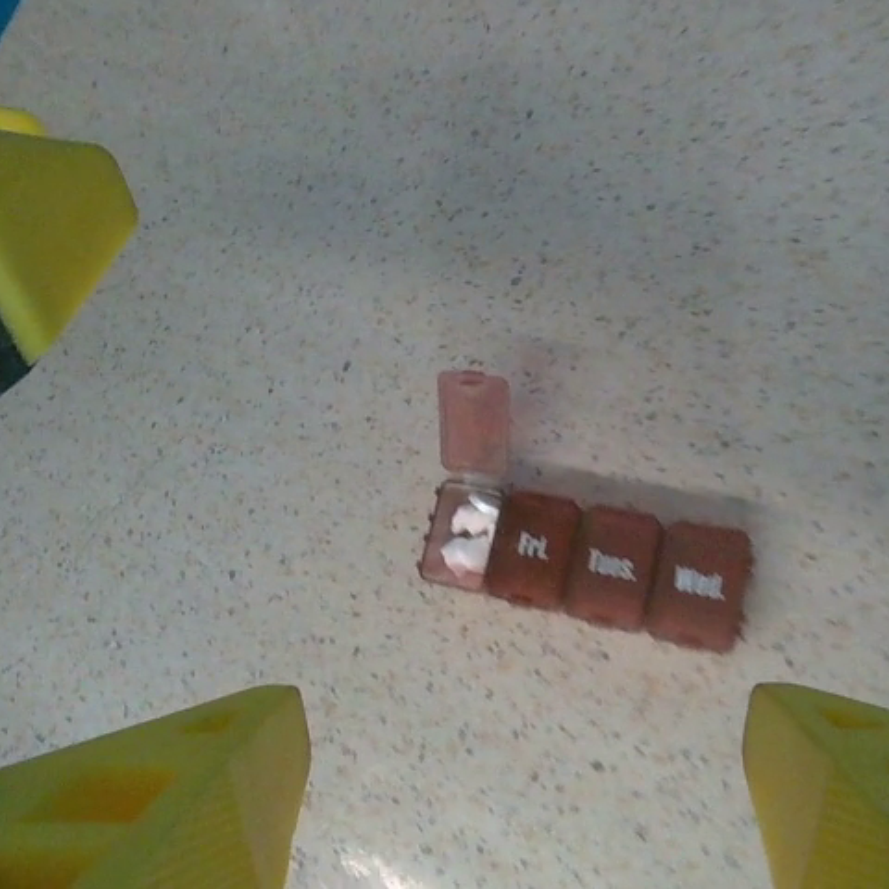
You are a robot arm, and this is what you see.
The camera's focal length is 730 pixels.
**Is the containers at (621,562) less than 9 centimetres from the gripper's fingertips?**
Nope.

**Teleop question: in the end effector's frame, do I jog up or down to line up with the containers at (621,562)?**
Down.

